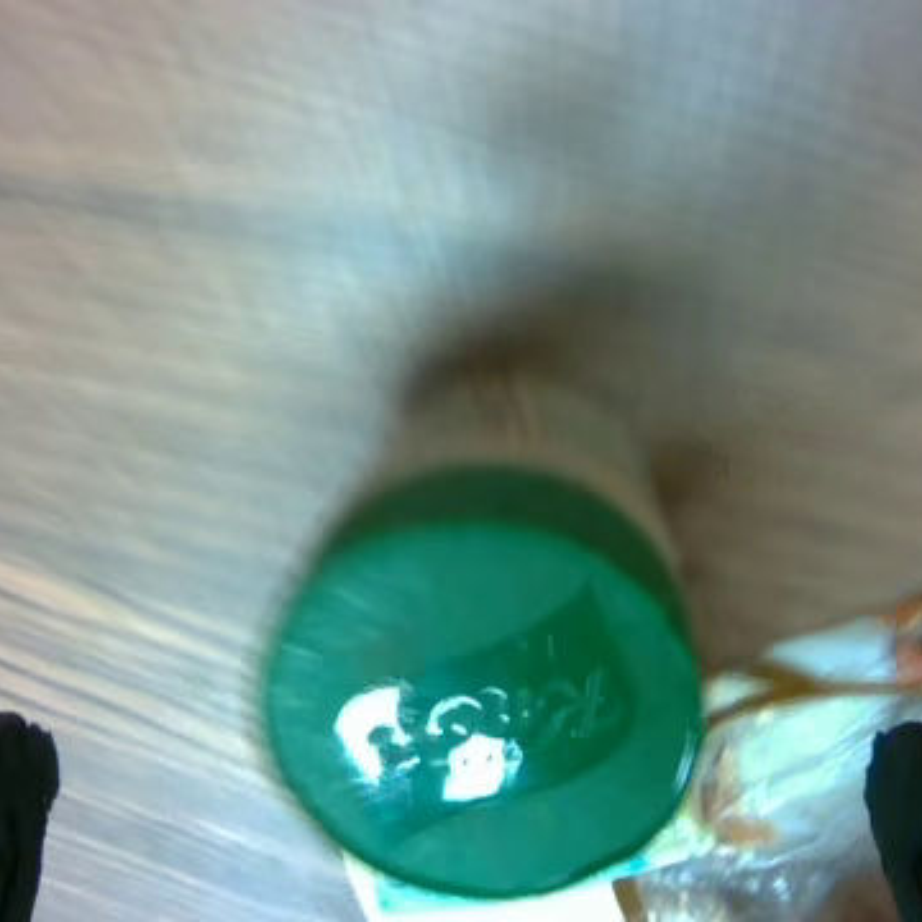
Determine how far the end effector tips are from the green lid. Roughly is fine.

~24 millimetres

